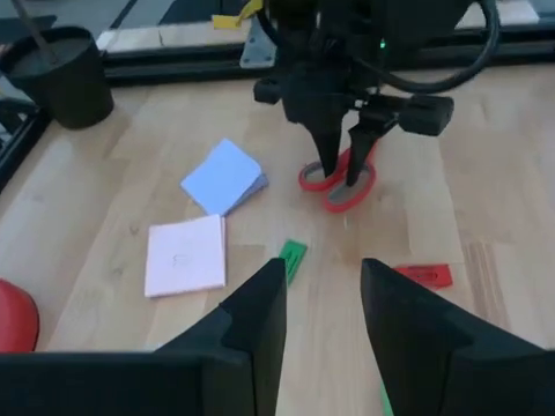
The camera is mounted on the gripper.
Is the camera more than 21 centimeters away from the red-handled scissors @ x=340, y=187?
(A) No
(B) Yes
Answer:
(B) Yes
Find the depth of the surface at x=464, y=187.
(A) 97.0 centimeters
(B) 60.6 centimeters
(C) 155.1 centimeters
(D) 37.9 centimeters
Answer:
(D) 37.9 centimeters
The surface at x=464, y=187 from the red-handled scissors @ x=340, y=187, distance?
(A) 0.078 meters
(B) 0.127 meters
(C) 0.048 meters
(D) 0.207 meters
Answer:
(B) 0.127 meters
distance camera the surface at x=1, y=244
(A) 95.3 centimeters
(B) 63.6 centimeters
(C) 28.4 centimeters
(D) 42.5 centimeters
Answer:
(D) 42.5 centimeters
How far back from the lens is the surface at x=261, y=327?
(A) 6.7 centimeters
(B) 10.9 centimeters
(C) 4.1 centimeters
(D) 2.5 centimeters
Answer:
(A) 6.7 centimeters
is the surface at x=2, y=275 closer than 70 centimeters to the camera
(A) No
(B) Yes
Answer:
(B) Yes
